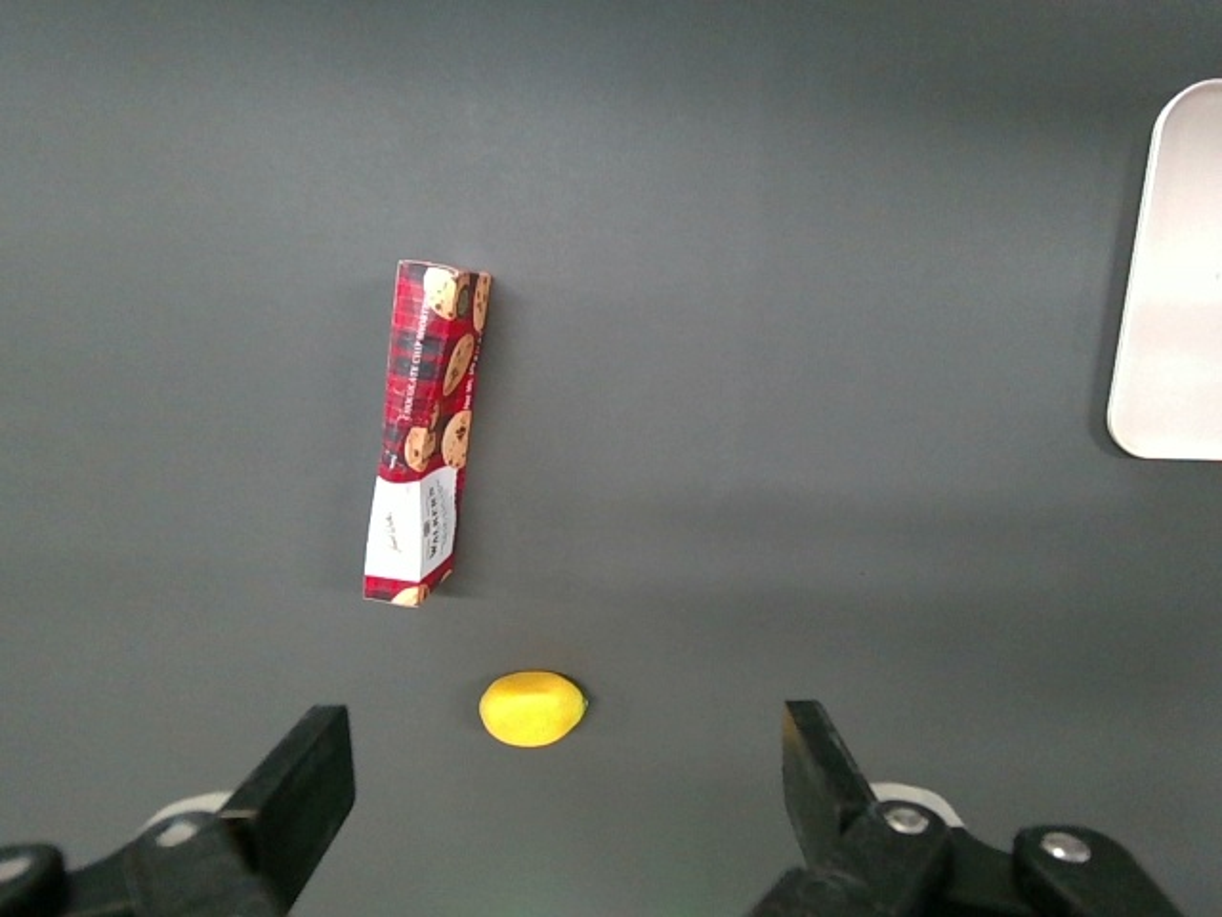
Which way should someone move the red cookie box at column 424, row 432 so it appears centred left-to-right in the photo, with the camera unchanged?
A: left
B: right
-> B
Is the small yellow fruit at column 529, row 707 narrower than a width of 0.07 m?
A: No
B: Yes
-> B
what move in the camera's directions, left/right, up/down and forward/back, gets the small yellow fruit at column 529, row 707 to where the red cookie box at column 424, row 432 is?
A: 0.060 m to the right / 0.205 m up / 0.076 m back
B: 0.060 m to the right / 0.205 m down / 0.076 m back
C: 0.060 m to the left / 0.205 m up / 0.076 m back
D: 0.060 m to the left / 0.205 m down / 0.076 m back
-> C
